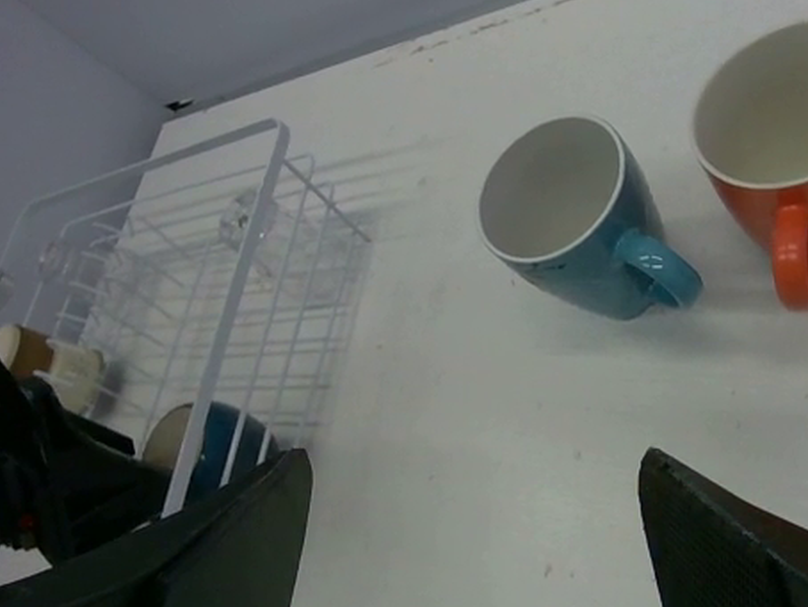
Operator: How far apart sideways are the gripper tips and the orange mug at (801, 125), and in what direction in m? Count right as positive.
Robot: +0.146
Operator: Give the along-axis distance from the fingertip plane to the light-blue mug at (566, 212). In m, please.
Robot: 0.228
Operator: Along the approach vector, what's the offset from the TCP to the orange mug at (801, 125) in m?
Robot: 0.200
